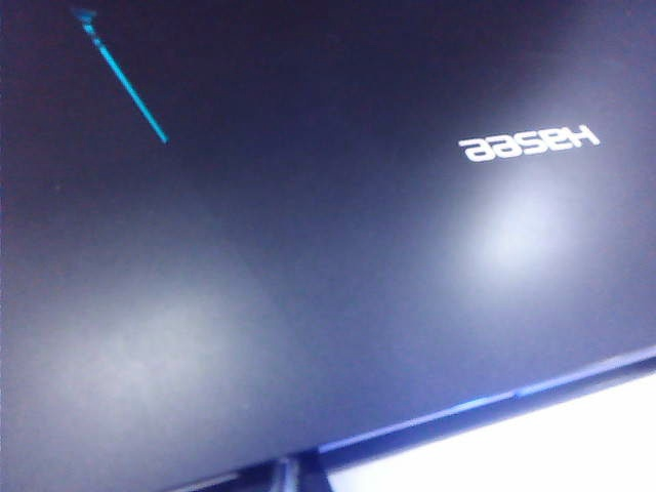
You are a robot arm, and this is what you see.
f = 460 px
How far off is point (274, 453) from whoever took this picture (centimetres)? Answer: 8.3
